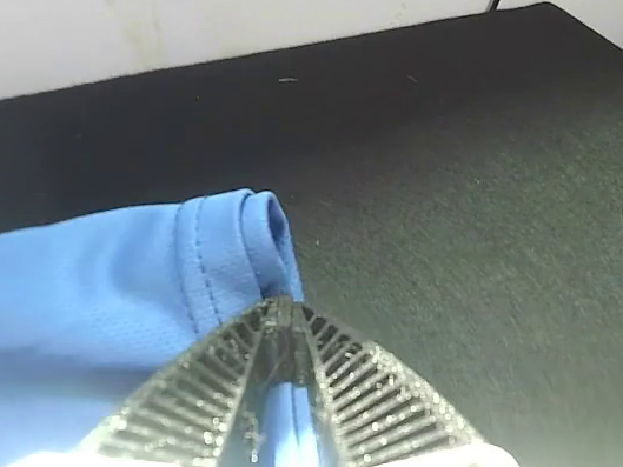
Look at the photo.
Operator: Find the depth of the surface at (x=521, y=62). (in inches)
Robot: 11.4in
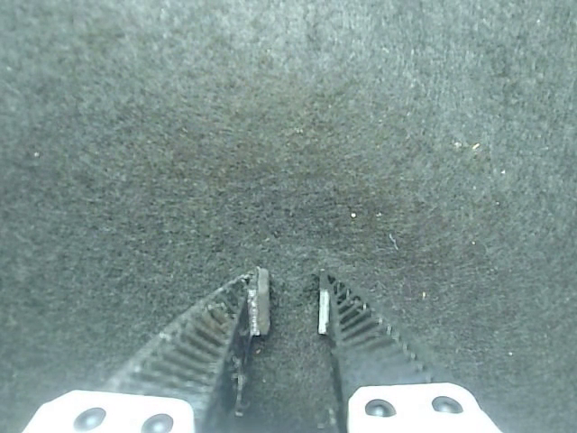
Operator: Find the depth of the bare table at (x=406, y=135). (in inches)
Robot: 5.4in
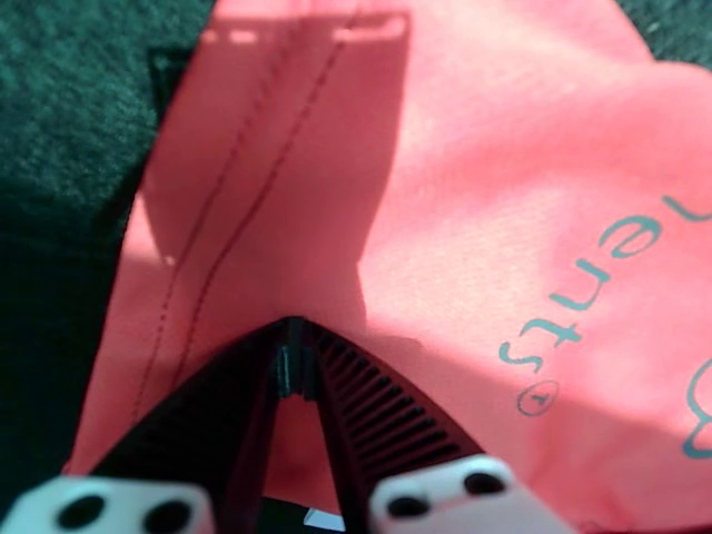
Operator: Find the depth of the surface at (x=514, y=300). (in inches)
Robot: 5.1in
